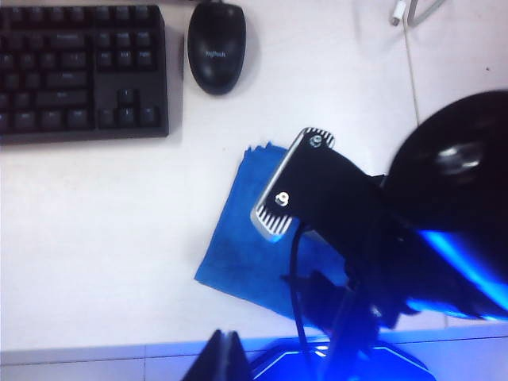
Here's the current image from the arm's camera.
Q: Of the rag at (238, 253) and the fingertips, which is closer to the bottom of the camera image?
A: the fingertips
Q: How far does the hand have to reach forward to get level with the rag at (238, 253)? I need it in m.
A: about 0.219 m
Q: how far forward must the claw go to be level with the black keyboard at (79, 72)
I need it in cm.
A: about 30.1 cm
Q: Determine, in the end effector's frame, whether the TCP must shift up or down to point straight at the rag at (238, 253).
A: down
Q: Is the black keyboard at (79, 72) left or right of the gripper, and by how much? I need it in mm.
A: left: 171 mm
